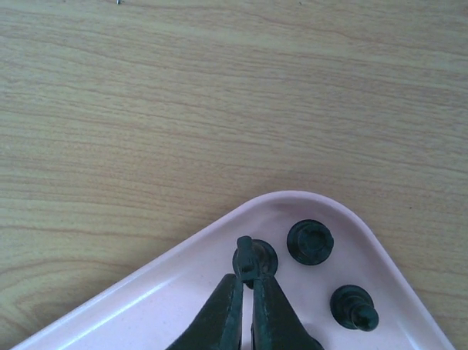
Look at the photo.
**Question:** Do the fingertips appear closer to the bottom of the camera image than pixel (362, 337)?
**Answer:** No.

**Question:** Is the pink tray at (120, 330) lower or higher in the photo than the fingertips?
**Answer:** Lower.

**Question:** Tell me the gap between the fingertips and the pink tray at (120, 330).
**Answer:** Approximately 64 mm.

